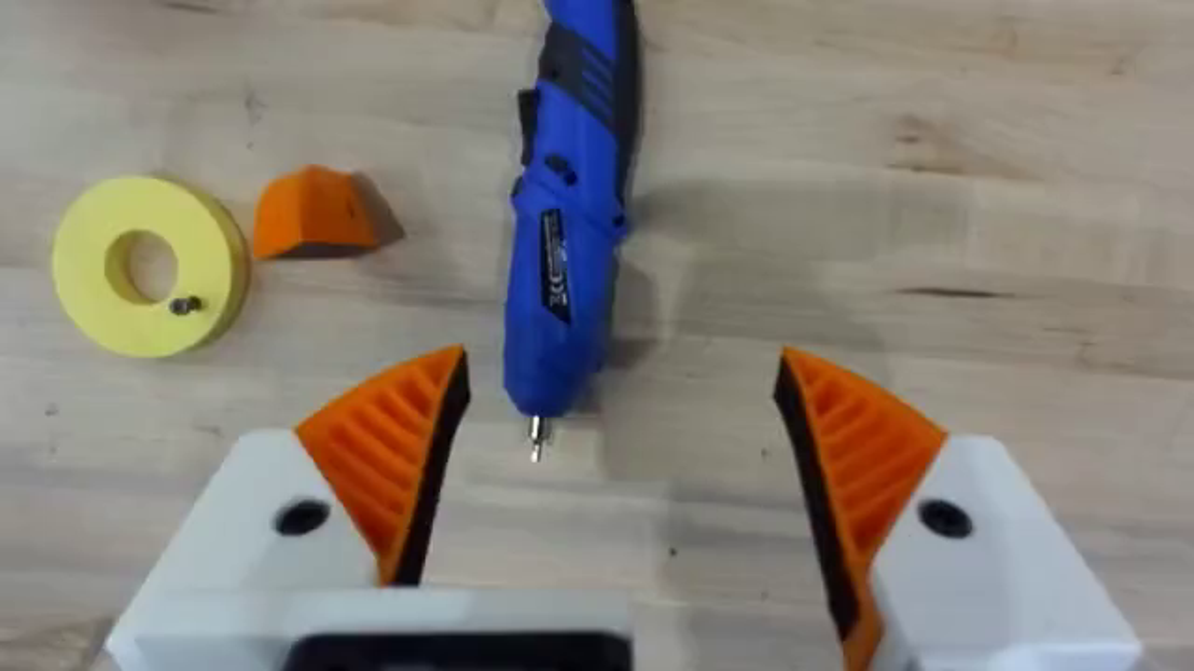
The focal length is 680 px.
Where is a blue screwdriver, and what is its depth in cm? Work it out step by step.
Pixel: (569, 207)
Edge pixels: (513, 224), (625, 233)
Apparent span = √((625 − 513)² + (233 − 224)²) = 112 px
Real span ≈ 5.2 cm
Depth = focal length × real span / apparent span = 680 × 5.2 / 112 = 31.6 cm
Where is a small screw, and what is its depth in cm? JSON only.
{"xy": [180, 302], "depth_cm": 32.7}
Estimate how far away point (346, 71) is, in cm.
34.2
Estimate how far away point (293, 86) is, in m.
0.343
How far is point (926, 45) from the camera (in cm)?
34.0
